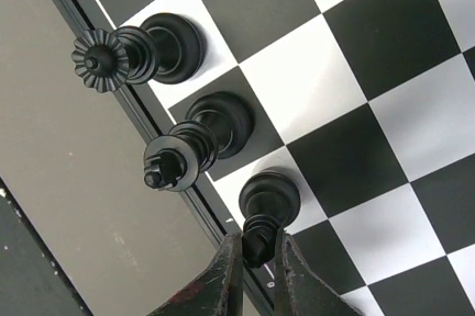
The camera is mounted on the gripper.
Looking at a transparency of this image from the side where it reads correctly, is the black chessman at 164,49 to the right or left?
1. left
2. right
1. left

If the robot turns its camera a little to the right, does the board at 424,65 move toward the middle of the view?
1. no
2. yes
2. yes

